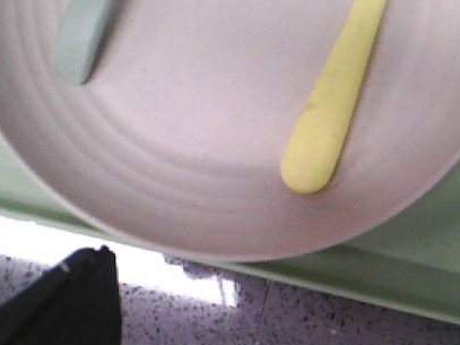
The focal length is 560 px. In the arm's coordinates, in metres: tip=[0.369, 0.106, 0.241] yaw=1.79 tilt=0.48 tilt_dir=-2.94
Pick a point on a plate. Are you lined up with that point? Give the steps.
Plate: at (159, 151)
Spot straight below the gripper: (289, 246)
Offset right in the picture ≈ -0.054 m
Offset up in the picture ≈ 0.040 m
Picture right, in the arm's axes = (cos(yaw), sin(yaw)) = (cos(1.79), sin(1.79)) = (-0.217, 0.976)
Picture up, in the arm's axes = (-sin(yaw), cos(yaw)) = (-0.976, -0.217)
Move = offset right × picture right + offset up × picture up = -0.054 × (-0.217, 0.976) + 0.040 × (-0.976, -0.217) = (-0.027, -0.061) m
Target = tip + move = (0.369, 0.106) + (-0.027, -0.061) = (0.342, 0.045) m
Length of the move = √((-0.027)² + (-0.061)²) = 0.067 m
Lined up (within 0.02 m)? 0.067 ≥ 0.02, so no
